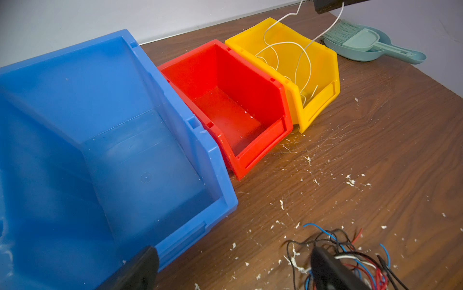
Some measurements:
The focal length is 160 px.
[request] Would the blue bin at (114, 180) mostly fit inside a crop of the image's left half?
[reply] yes
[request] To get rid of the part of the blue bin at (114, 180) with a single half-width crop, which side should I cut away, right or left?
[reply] left
